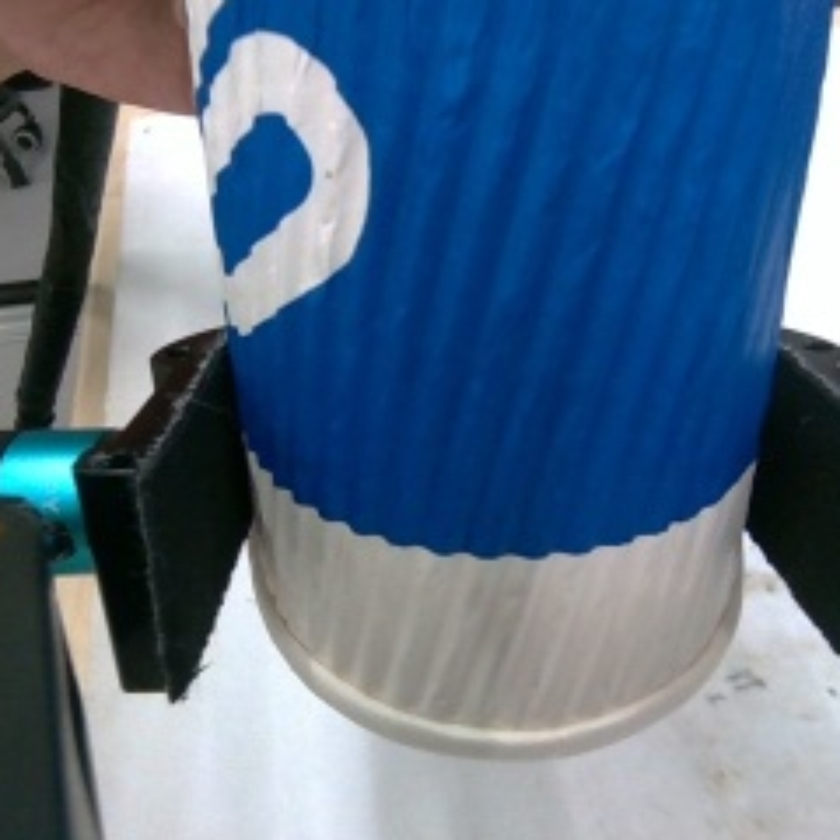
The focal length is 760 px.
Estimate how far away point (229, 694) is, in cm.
19.2
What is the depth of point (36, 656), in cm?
5.6
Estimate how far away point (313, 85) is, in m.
0.067
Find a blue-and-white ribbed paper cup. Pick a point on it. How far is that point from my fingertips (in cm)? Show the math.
Where the fingertips would meet: at (490, 463), depth ≈ 11.2 cm
Blue-and-white ribbed paper cup: at (509, 166), depth ≈ 6.5 cm
Ahead = object depth - fingertip depth = 6.5 - 11.2 = -4.7 cm
Right of the fingertips ≈ -0.2 cm
Down from the fingertips ≈ -2.8 cm
Distance = √(ahead² + right² + down²) = √((-4.7)² + (-0.2)² + (-2.8)²) = 5.5 cm
